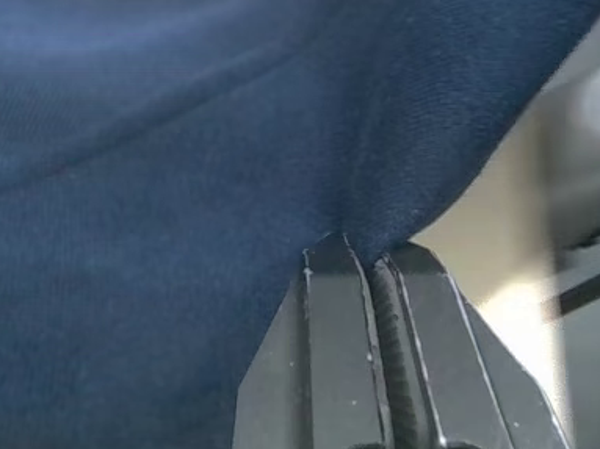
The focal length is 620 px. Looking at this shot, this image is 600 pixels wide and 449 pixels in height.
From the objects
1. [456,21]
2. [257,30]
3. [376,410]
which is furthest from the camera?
[257,30]

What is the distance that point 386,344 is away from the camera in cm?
7.4

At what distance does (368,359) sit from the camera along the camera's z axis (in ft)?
0.22

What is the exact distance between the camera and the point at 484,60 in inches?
3.35

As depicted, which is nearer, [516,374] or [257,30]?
[516,374]

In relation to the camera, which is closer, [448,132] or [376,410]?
[376,410]

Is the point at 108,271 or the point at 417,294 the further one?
the point at 108,271

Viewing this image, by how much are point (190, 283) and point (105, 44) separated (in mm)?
57

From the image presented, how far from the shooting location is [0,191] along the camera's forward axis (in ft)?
0.35

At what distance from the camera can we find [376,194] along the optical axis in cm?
9.1

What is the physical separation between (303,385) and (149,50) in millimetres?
85

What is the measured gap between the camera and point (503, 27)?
84 mm

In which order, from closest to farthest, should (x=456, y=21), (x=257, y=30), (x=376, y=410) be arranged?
1. (x=376, y=410)
2. (x=456, y=21)
3. (x=257, y=30)

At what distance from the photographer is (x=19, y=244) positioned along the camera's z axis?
0.10m

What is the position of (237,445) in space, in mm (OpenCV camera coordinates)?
(-6, 22, 62)

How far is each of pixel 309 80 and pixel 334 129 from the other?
0.01 metres

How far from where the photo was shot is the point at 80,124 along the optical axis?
0.11 meters

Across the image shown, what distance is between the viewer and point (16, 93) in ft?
0.38

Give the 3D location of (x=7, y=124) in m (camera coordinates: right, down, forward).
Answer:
(-0.054, -0.019, 0.113)

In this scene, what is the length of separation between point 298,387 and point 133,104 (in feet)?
0.23

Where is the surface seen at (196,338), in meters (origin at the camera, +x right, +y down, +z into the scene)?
(-0.017, 0.018, 0.100)
